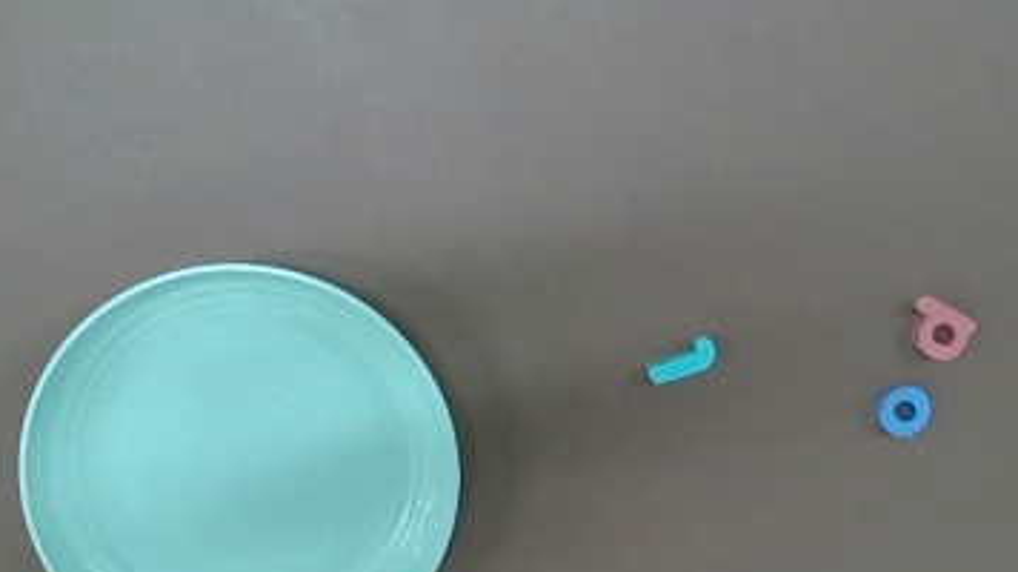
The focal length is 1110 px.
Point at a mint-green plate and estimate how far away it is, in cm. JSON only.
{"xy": [238, 447], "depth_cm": 51.8}
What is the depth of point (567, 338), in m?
0.521
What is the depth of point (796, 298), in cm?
52.2
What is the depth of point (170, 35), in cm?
48.4
